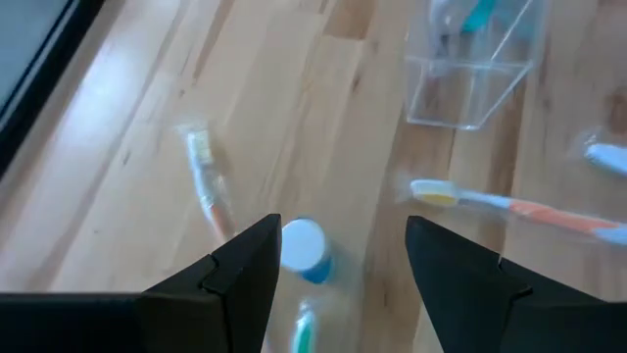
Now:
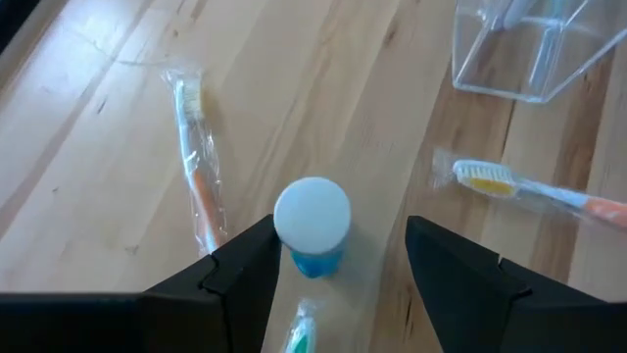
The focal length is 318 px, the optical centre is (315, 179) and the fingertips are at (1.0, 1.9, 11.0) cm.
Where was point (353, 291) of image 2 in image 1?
[342, 290]
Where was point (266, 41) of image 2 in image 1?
[258, 93]
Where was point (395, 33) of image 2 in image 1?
[359, 80]
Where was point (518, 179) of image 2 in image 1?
[459, 191]
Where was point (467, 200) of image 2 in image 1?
[423, 210]
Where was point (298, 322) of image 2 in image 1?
[302, 316]
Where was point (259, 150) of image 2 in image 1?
[260, 184]
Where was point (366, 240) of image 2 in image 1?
[349, 250]
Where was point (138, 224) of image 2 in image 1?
[169, 251]
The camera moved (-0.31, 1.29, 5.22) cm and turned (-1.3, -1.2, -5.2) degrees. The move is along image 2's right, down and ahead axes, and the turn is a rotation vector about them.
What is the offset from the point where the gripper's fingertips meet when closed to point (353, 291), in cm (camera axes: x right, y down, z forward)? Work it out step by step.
Match in image 1: (342, 290)
Lens distortion: small
With the camera's turn undone = (342, 290) rotated by (1.3, 1.2, 5.2) degrees = (339, 284)
Shift in x = 339 - 353 = -14 px
Pixels from centre = 339 - 315 = 24 px
Depth = (focal length * move right - pixels from centre * move ahead) / shift = (318 * (-0.31) - 24 * 5.22) / (-14) = (-98.58 - 125.28) / (-14) = -223.86 / (-14) = 16.0 cm
Right of the camera = (x - centre x) * depth / focal length = (353 - 315) * 16.0 / 318 = 1.9 cm
Down from the camera = (y - centre y) * depth / focal length = (291 - 179) * 16.0 / 318 = 5.6 cm
From the fingertips = (right, down, depth) - fingertips = (1.9, 5.6, 16.0) - (1.0, 1.9, 11.0) = (0.9, 3.7, 5.0) cm
Is that point where the fingertips would close? no
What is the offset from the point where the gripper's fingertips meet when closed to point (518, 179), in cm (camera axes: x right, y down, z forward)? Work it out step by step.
Match in image 1: (459, 191)
Lens distortion: small
With the camera's turn undone = (459, 191) rotated by (1.3, 1.2, 5.2) degrees = (466, 197)
Shift in x = 466 - 518 = -52 px
Pixels from centre = 466 - 315 = 151 px
Depth = (focal length * move right - pixels from centre * move ahead) / shift = (318 * (-0.31) - 151 * 5.22) / (-52) = (-98.58 - 788.22) / (-52) = -886.8 / (-52) = 17.1 cm
Right of the camera = (x - centre x) * depth / focal length = (518 - 315) * 17.1 / 318 = 10.9 cm
Down from the camera = (y - centre y) * depth / focal length = (179 - 179) * 17.1 / 318 = 0.0 cm
From the fingertips = (right, down, depth) - fingertips = (10.9, 0.0, 17.1) - (1.0, 1.9, 11.0) = (9.9, -1.9, 6.1) cm
Is that point where the fingertips would close? no
